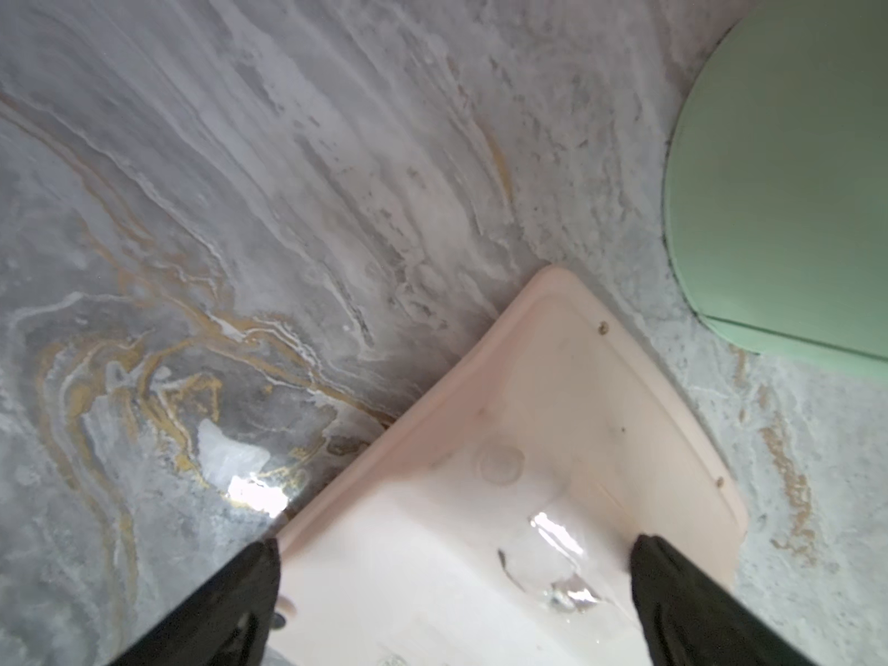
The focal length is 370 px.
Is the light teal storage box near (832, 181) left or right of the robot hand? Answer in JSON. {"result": "right"}
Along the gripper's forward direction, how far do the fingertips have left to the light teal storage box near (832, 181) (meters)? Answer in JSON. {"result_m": 0.012}
